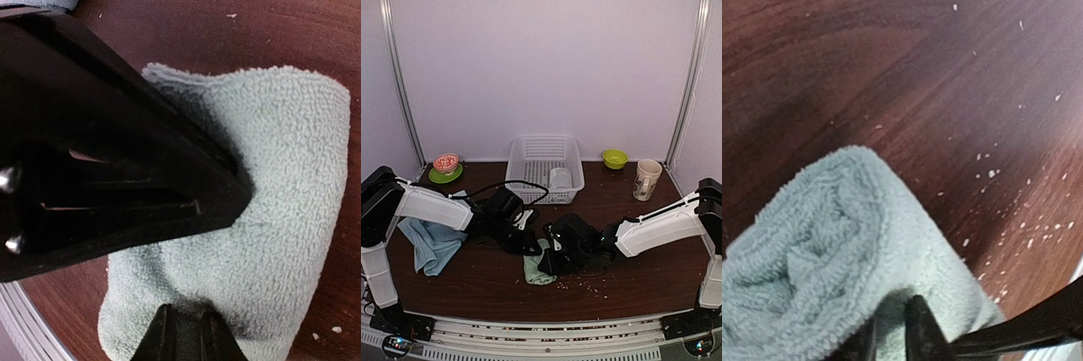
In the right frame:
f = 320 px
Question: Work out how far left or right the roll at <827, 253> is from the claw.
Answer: Measured left/right from the fingertips, the roll at <827, 253> sits 17 millimetres left.

